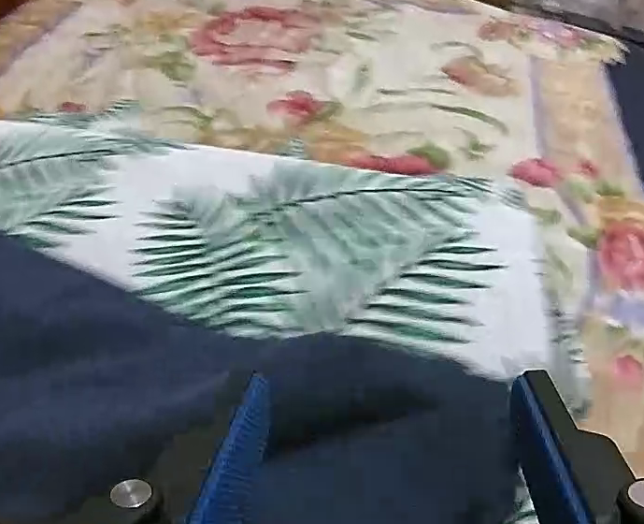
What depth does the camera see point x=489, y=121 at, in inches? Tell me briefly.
Point x=489, y=121 is at a depth of 32.6 in.
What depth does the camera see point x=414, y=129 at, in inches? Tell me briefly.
Point x=414, y=129 is at a depth of 31.4 in.
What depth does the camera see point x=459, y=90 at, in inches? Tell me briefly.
Point x=459, y=90 is at a depth of 34.9 in.
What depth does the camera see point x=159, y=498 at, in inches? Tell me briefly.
Point x=159, y=498 is at a depth of 3.1 in.
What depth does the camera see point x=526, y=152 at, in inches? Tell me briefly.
Point x=526, y=152 is at a depth of 30.5 in.
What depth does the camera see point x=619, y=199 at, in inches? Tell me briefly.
Point x=619, y=199 is at a depth of 27.9 in.
